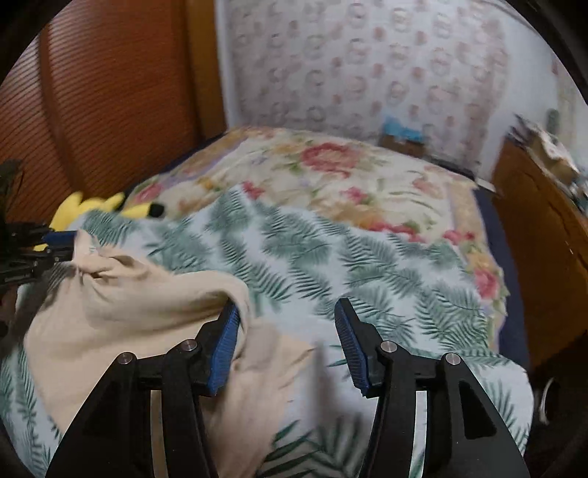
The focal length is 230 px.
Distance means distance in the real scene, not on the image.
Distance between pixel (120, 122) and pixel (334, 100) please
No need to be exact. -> It's about 142 centimeters.
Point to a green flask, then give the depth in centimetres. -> I can't spot any green flask.
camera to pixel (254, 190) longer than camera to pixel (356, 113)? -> Nope.
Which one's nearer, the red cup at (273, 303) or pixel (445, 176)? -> No red cup in view, so I can't say.
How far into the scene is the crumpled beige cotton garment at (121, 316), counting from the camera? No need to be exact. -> 11 centimeters from the camera.
